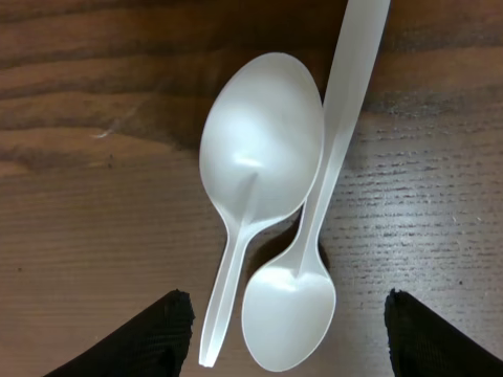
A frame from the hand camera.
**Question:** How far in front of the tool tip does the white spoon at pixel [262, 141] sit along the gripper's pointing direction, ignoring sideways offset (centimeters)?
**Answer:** Roughly 2.7 cm ahead of the tips.

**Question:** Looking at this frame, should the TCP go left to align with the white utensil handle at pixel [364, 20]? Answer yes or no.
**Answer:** No.

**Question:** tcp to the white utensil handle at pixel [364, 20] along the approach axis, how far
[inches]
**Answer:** Around 1.2 in forward.

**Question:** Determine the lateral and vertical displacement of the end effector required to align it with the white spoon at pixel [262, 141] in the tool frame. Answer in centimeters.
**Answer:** In the tool frame, pointing the fingers straight at the white spoon at pixel [262, 141] calls for a shift of 0.6 cm left and 4.0 cm up.

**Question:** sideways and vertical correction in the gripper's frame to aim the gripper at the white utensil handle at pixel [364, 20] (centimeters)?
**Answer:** Move the gripper 2.3 cm right and 7.3 cm up.

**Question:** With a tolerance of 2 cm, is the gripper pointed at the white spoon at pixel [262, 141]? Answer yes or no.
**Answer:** No.

